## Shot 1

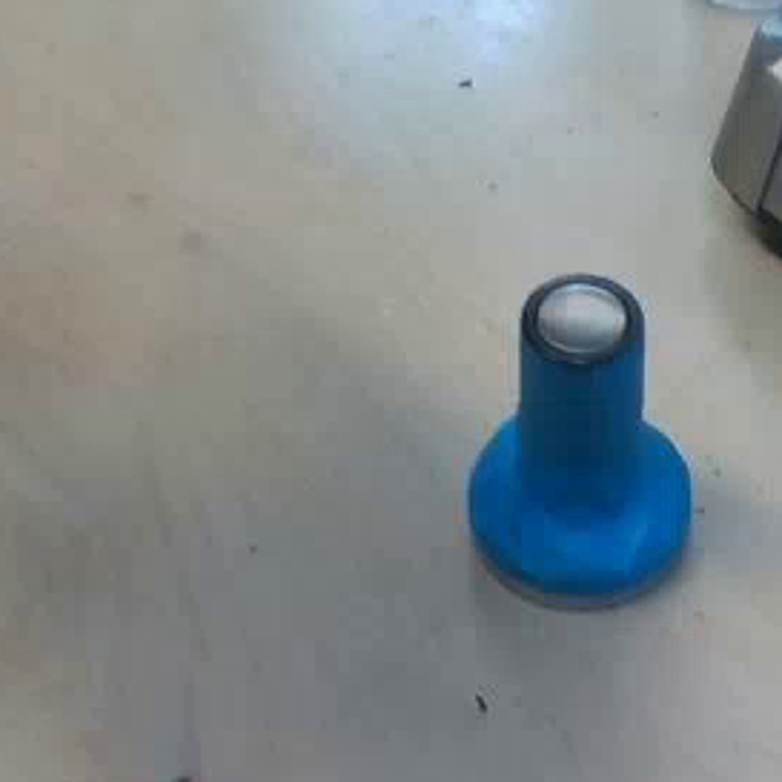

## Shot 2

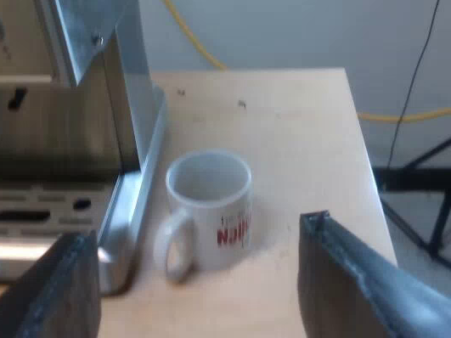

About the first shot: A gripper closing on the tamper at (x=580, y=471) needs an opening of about 4.0 cm.
